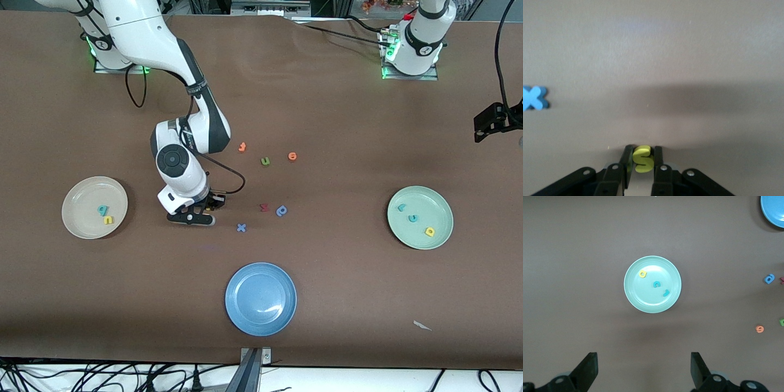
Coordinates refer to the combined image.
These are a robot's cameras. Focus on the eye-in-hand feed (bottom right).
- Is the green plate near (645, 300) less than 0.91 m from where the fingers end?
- yes
